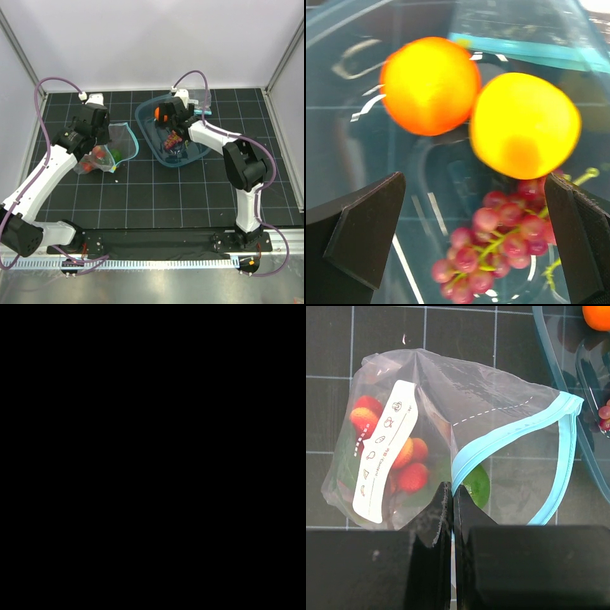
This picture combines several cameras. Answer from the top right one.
Give the depth of the lemon near column 524, row 123 relative to the camera.
A: 62 millimetres B: 260 millimetres C: 162 millimetres D: 100 millimetres
Answer: C: 162 millimetres
What gripper opening do I need for the lemon near column 524, row 123?
A: 43 millimetres B: 23 millimetres C: 142 millimetres D: 78 millimetres
Answer: D: 78 millimetres
